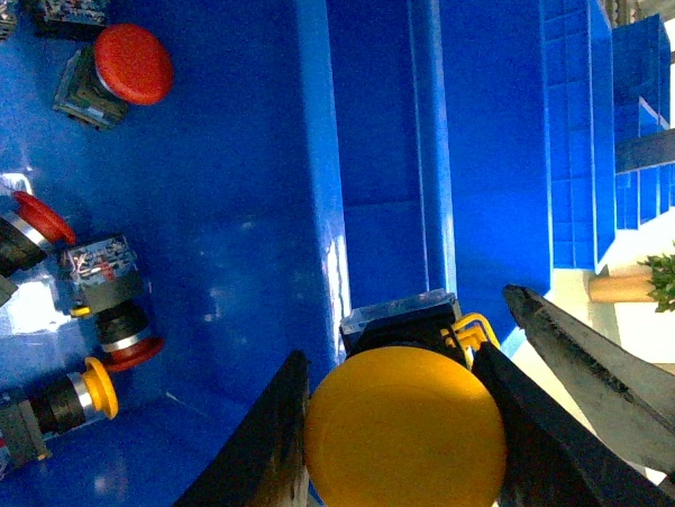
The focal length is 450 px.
measured distance the small yellow button at pixel (97, 387) to the spot at (418, 213) (mm) ... 224
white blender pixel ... not in frame
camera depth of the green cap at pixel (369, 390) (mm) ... not in this picture
